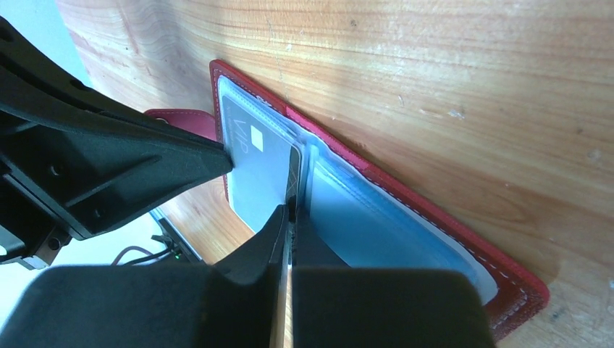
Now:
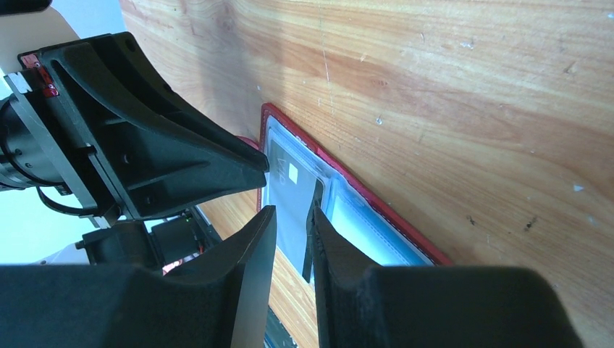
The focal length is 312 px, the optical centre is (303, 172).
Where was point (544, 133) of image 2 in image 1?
[564, 220]
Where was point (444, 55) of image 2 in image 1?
[429, 122]
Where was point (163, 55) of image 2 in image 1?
[125, 93]
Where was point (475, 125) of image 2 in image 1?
[476, 202]
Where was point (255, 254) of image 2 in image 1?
on the gripper
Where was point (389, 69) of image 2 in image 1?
[366, 131]
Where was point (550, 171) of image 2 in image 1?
[577, 263]
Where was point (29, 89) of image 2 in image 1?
out of view
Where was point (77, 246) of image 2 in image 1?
hidden
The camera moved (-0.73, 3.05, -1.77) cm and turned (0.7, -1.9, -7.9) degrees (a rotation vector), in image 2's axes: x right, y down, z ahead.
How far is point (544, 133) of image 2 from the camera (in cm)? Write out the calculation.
In image 1: (564, 220)
Lens distortion: small
Corrected for the turn = (564, 220) rotated by (-0.7, 1.9, 7.9) degrees = (573, 263)
Shift in y = 263 - 133 = 130 px
Pixels from centre = 263 - 172 = 91 px
Depth = (focal length * move down - pixels from centre * move ahead) / shift = (312 * 3.05 - 91 * (-1.77)) / 130 = (951.6 - (-161.07)) / 130 = 1112.67 / 130 = 8.6 cm
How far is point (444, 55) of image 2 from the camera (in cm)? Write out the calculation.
In image 1: (429, 122)
Lens distortion: small
Corrected for the turn = (429, 122) rotated by (-0.7, 1.9, 7.9) degrees = (446, 144)
Shift in y = 144 - 55 = 89 px
Pixels from centre = 144 - 172 = -28 px
Depth = (focal length * move down - pixels from centre * move ahead) / shift = (312 * 3.05 - (-28) * (-1.77)) / 89 = (951.6 - 49.56) / 89 = 902.04 / 89 = 10.1 cm
